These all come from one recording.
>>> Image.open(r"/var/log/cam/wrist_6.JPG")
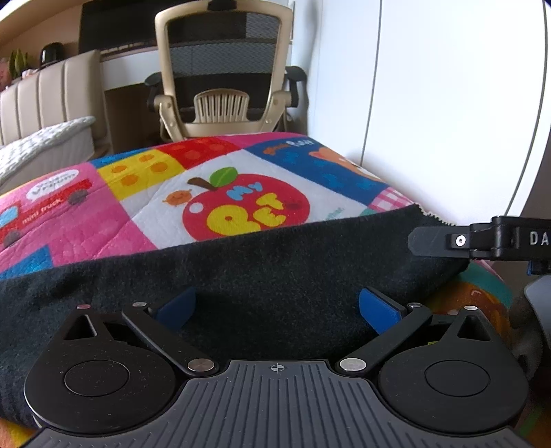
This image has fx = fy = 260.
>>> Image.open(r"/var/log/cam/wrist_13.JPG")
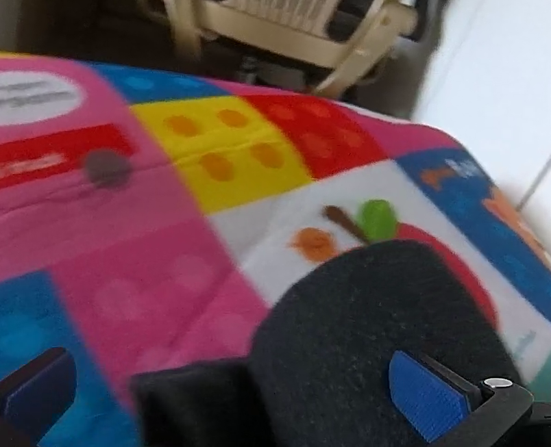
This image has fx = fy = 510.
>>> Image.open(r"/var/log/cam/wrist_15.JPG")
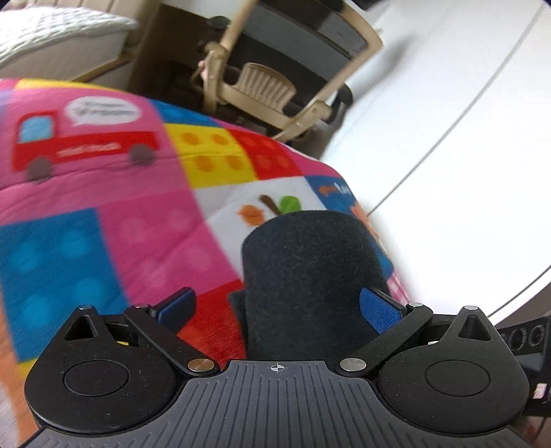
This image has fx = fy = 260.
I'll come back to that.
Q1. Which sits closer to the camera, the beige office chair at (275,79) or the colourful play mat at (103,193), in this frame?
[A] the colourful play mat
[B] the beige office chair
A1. A

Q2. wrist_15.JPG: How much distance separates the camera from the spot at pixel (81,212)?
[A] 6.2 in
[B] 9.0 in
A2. A

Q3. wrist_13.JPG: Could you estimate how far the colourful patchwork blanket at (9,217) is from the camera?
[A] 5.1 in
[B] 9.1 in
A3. B

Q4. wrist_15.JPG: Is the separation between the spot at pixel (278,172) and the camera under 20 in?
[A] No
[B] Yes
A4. B

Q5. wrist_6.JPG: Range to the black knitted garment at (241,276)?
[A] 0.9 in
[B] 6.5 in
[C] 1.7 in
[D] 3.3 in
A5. B

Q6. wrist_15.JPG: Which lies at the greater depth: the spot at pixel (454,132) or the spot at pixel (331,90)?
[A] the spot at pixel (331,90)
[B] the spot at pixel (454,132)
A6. A

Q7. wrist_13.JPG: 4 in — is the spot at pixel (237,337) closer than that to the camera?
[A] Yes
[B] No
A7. B

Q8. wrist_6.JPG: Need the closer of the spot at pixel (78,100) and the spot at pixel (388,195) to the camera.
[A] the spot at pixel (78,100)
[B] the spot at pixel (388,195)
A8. B

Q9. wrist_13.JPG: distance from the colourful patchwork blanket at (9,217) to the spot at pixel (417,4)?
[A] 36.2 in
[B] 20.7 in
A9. A

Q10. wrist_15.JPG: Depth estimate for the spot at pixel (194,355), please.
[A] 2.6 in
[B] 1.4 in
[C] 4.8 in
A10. A

